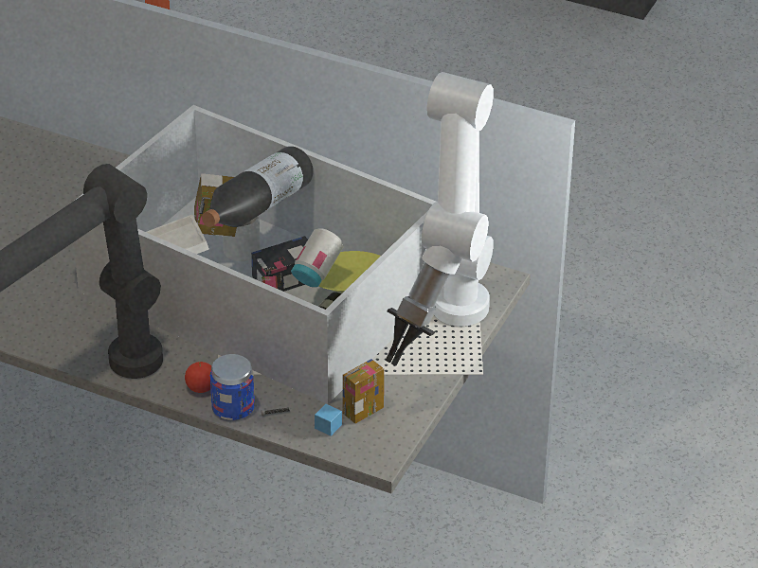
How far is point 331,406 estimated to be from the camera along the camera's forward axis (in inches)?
166.14

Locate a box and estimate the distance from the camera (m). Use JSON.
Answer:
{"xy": [363, 391], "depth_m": 4.201}

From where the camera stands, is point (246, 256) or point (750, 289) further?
point (750, 289)

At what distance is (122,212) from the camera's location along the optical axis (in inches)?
159.97

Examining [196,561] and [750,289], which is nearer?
[196,561]

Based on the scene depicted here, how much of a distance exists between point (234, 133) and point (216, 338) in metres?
0.478

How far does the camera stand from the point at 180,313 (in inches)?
172.44

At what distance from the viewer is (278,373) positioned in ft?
14.147

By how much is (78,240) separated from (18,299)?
0.186 meters

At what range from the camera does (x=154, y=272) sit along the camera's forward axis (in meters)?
4.353

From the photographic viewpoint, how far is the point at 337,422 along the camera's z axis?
421.5cm

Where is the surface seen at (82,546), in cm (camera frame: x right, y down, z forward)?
(-66.3, 58.9, 508.3)

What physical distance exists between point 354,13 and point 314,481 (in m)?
1.978

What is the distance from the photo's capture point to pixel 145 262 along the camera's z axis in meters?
4.354

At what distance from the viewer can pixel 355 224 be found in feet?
14.929

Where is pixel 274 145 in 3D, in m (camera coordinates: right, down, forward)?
(-0.210, -0.279, 4.556)

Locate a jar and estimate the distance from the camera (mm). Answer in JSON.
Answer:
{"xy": [316, 257], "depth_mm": 4344}

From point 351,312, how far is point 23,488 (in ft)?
4.365

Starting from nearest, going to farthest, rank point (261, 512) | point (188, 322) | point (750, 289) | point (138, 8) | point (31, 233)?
point (31, 233) < point (188, 322) < point (138, 8) < point (261, 512) < point (750, 289)
